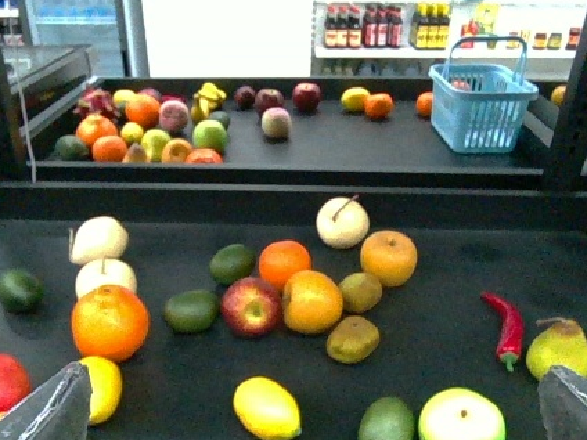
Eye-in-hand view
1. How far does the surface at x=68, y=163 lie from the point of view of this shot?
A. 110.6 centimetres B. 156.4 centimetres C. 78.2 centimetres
A.
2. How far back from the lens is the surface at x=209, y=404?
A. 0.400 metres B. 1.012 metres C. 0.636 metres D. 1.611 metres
C.
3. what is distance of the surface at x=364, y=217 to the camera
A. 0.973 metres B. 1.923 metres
A.
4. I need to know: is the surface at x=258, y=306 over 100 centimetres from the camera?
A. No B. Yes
A.
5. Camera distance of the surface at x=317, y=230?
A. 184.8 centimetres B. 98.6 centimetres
B.
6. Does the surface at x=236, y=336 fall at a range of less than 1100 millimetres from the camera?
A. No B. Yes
B.
